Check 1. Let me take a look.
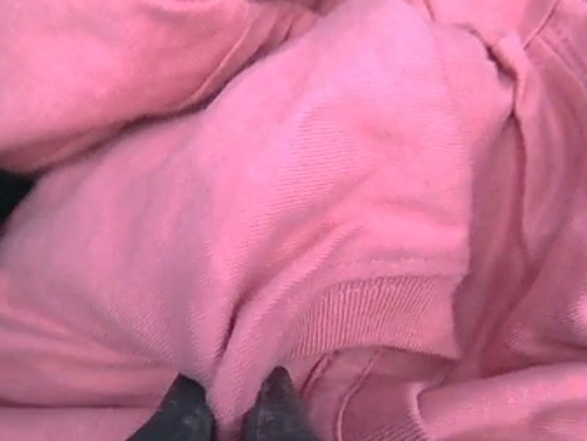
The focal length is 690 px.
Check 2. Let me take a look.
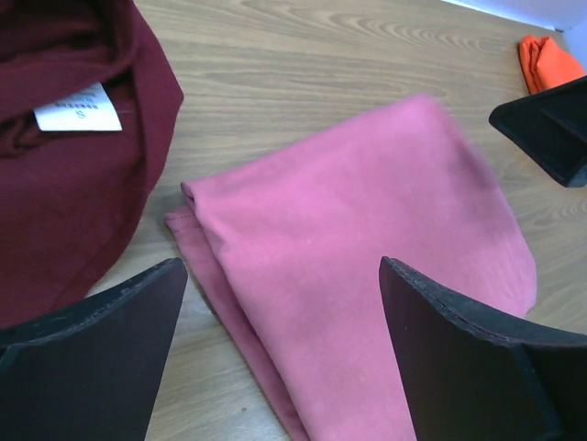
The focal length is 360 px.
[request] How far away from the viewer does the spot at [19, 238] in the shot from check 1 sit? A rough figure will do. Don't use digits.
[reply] Six inches
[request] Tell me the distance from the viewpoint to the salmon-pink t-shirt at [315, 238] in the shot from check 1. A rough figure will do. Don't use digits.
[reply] Five inches
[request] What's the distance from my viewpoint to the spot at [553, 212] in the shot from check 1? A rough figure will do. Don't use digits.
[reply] Six inches
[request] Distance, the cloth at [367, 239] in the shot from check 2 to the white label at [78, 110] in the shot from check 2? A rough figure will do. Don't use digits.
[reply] Eight inches
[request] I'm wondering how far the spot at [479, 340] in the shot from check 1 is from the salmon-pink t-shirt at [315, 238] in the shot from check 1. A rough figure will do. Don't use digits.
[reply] Two inches
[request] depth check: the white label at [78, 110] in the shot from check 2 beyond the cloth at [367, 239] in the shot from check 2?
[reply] No
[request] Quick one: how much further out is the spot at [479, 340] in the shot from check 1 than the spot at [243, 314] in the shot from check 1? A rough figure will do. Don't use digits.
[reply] One inch
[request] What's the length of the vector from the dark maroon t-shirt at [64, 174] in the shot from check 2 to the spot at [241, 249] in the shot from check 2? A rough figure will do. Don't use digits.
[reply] Four inches
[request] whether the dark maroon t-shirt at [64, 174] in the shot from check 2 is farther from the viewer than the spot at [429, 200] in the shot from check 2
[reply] No
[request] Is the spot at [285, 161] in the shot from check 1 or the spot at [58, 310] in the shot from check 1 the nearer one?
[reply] The spot at [285, 161] in the shot from check 1
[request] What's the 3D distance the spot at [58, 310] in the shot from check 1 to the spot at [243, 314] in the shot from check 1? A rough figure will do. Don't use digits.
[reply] Two inches
